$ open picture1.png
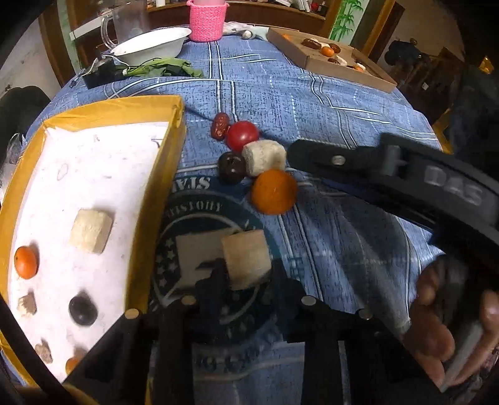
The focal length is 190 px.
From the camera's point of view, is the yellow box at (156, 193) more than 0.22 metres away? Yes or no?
no

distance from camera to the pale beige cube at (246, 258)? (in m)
Looking through the camera, the pale beige cube at (246, 258) is about 0.106 metres away.

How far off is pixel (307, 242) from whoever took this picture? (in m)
Pixel (307, 242) appears at a camera distance of 0.145 metres.

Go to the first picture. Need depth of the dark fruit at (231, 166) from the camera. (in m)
The dark fruit at (231, 166) lies at roughly 0.143 metres from the camera.

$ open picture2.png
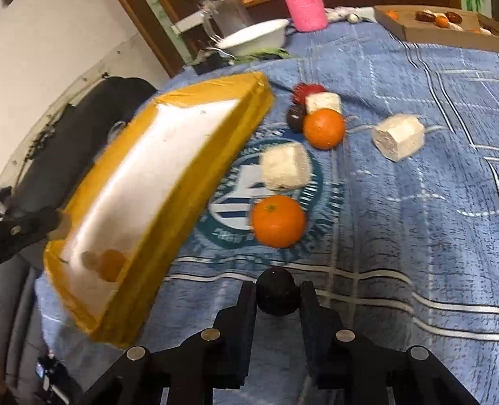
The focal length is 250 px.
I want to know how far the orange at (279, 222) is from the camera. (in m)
The camera is separated from the orange at (279, 222) by 0.147 metres.

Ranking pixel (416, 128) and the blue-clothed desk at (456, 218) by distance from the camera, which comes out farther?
Between pixel (416, 128) and the blue-clothed desk at (456, 218), the one lying at greater depth is pixel (416, 128).

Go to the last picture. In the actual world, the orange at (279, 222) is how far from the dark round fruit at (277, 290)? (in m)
Between the orange at (279, 222) and the dark round fruit at (277, 290), the distance is 0.049 metres.

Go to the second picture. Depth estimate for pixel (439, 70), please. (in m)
The distance between the lens and pixel (439, 70) is 0.208 metres.

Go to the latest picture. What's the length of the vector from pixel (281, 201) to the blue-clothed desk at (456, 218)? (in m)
Pixel (281, 201) and the blue-clothed desk at (456, 218) are 0.115 metres apart.

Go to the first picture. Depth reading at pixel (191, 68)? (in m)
Pixel (191, 68) has a depth from the camera of 0.198 metres.

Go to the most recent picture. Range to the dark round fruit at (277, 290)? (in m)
The camera sees the dark round fruit at (277, 290) at a depth of 0.108 metres.

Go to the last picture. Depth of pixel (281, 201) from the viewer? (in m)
Measured from the camera, pixel (281, 201) is 0.152 metres away.

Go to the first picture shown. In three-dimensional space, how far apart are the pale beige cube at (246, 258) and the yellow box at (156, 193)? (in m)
The distance separating the pale beige cube at (246, 258) and the yellow box at (156, 193) is roughly 0.072 metres.

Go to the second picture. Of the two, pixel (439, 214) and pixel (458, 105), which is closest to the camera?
Comparing how far pixel (439, 214) and pixel (458, 105) are from the camera, the nearer is pixel (439, 214).

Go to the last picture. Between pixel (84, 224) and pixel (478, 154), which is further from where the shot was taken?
From the camera's viewpoint, the farther of pixel (478, 154) and pixel (84, 224) is pixel (84, 224).

